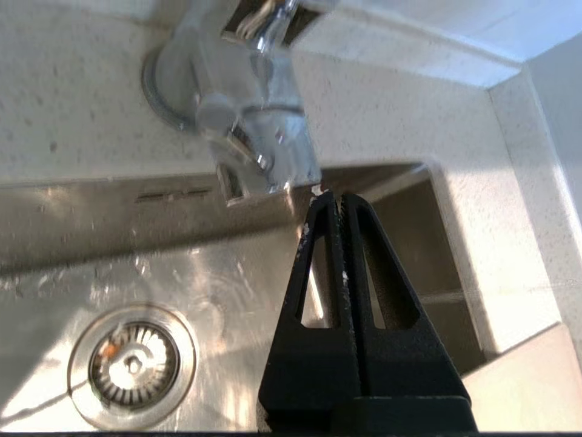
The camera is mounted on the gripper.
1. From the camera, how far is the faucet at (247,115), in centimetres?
17.9 centimetres
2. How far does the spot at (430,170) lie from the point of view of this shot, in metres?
0.394 metres
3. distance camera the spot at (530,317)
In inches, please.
16.8 inches
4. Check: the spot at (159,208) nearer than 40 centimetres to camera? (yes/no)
yes
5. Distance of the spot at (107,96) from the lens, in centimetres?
21.5 centimetres
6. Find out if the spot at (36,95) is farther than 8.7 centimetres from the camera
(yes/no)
yes
